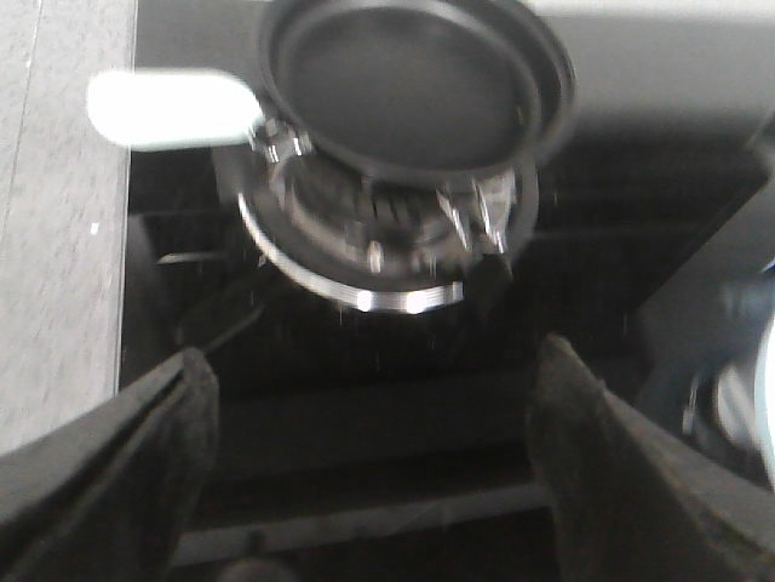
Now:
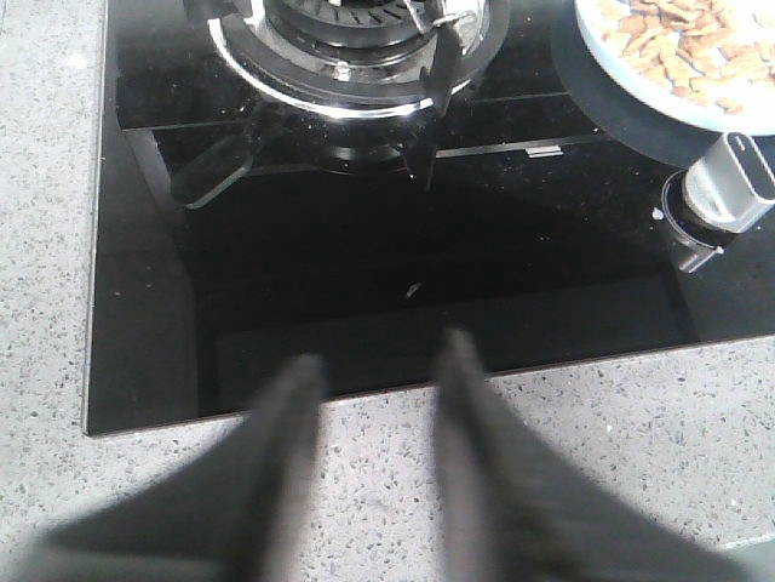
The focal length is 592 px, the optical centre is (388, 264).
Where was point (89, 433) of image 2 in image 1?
out of view
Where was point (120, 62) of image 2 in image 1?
[141, 233]
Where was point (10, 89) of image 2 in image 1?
[20, 262]
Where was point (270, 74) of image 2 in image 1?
[300, 260]
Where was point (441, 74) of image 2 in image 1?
[478, 280]
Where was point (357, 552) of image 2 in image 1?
out of view
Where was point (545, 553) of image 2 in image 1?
on the gripper
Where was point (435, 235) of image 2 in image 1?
[467, 450]
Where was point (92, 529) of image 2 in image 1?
on the gripper
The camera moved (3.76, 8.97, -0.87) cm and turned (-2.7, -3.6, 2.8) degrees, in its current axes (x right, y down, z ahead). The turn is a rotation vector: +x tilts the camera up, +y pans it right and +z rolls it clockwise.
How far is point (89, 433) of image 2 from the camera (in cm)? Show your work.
Same point in image 1: out of view, so can't triangulate
Depth ≈ 24.7 cm
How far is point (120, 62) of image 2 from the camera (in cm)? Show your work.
Same point in image 1: (141, 233)
Lens distortion: small
Without the rotation = (141, 233) rotated by (2.7, 3.6, -2.8) degrees = (181, 217)
Parallax in y = 217 − 62 = 155 px
Pixels from centre = 217 − 264 = -47 px
Depth = (focal length × move down − pixels from centre × move ahead) / parallax = (592 × 8.97 − (-47) × (-0.87)) / 155 = (5310.24 − 40.89) / 155 = 5269.35 / 155 = 34.0 cm
